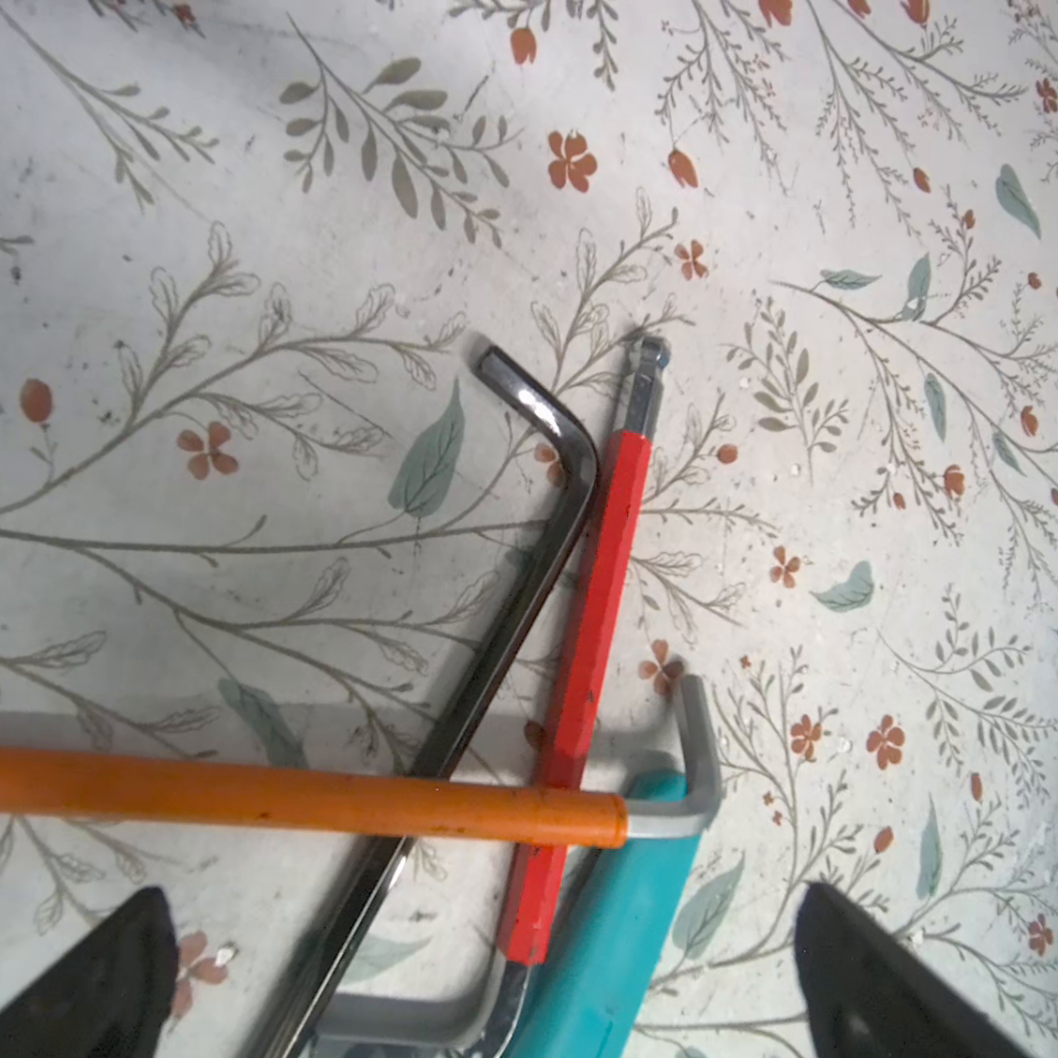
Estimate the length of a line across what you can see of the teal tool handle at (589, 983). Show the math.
Real size ≈ 2.5 cm
Edge pixels: (549, 963), (638, 1008)
Size in the image = √((638 − 549)² + (1008 − 963)²) = 100 px
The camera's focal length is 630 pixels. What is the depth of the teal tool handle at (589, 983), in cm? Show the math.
Distance = focal length × real size ÷ size in the image = 630 × 2.5 ÷ 100 = 15.8 cm
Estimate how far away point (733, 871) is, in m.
0.185
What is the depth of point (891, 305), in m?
0.224
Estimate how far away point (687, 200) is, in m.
0.193
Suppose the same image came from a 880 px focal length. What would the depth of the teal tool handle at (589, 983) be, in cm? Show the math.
Distance = focal length × real size ÷ size in the image = 880 × 2.5 ÷ 100 = 22.0 cm
